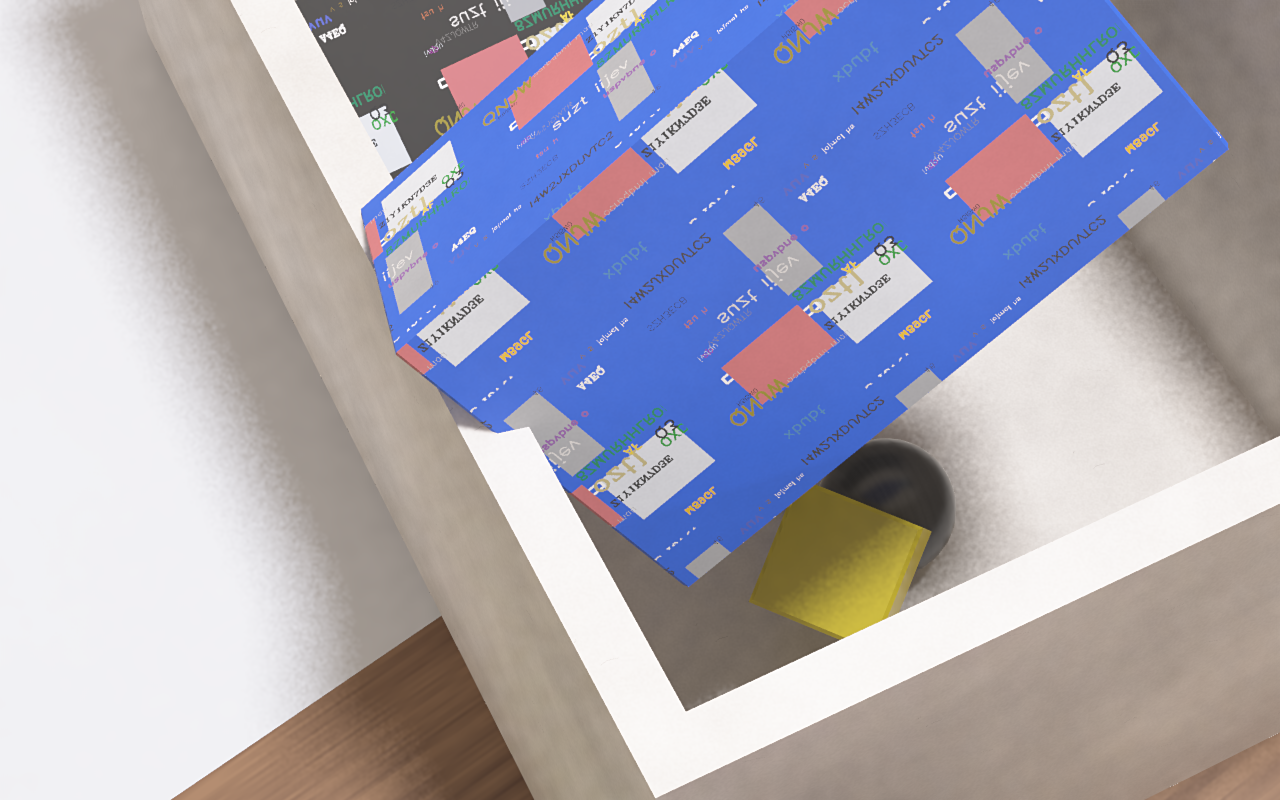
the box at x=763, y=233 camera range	51.3cm
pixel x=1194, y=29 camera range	66.7cm
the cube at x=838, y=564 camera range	63.1cm
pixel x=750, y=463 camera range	54.8cm
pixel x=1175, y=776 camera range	65.8cm
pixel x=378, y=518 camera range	71.0cm
